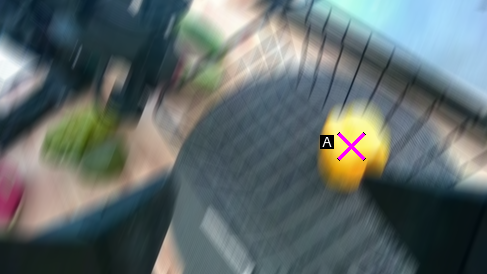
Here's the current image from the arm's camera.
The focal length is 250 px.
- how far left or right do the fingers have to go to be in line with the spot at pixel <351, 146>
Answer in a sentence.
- My estimate is 4 in right.
